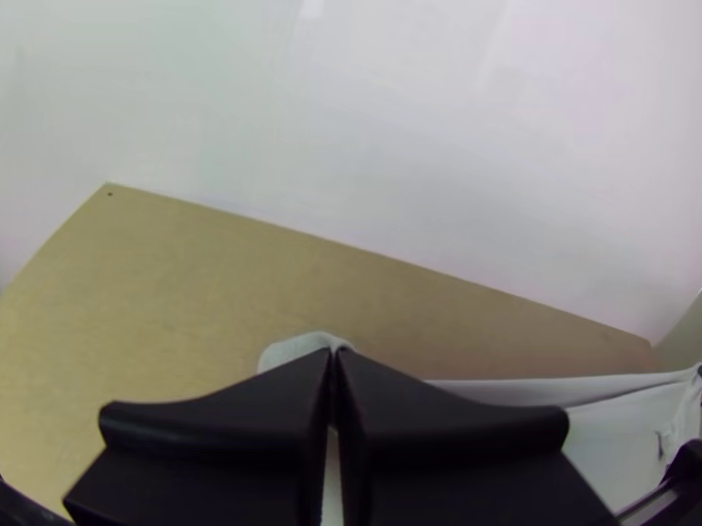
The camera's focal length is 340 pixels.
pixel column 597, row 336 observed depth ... 51.4 centimetres
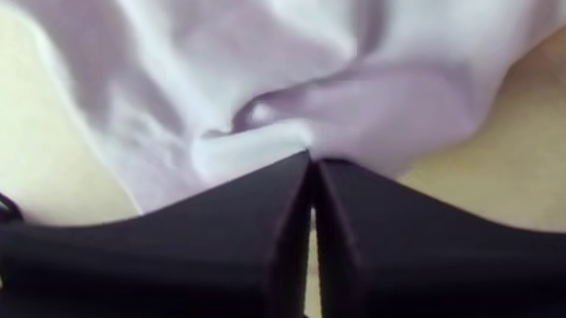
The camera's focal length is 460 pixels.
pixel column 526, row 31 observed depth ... 9.5 centimetres
